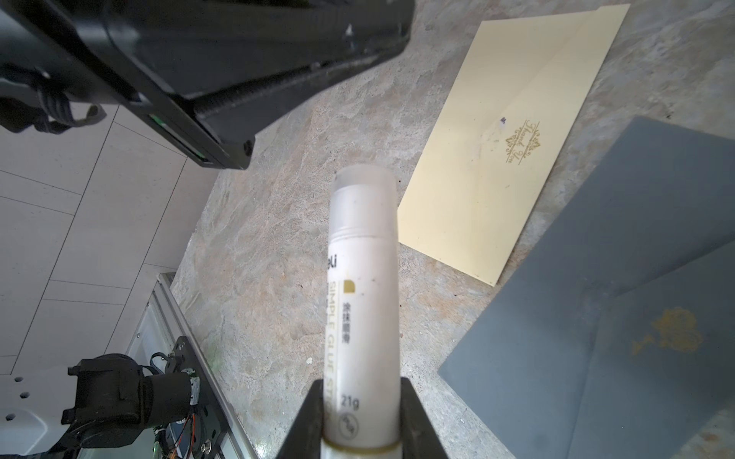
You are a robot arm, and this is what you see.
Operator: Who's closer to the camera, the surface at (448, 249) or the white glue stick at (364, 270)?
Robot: The white glue stick at (364, 270)
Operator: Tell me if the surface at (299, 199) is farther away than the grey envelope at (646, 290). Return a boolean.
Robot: True
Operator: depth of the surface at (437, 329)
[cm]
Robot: 22.0 centimetres
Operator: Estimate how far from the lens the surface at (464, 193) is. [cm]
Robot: 23.0 centimetres
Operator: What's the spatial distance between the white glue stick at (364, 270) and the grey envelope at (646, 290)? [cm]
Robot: 18.9 centimetres
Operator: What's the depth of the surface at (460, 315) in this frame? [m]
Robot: 0.213 metres
